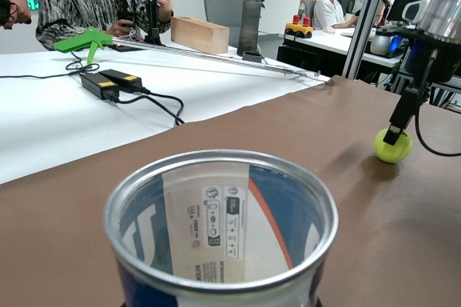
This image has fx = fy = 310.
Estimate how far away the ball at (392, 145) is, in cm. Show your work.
Real span ≈ 6.6 cm
Opposite edges: (374, 145), (411, 147)
Span in the image = √((411 − 374)² + (147 − 145)²) = 37 px
Distance from the camera = focal length × real span ÷ span in the image = 310 × 6.6 ÷ 37 = 55.3 cm
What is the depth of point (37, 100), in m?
0.67
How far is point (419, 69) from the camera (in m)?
0.46
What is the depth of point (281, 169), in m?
0.15
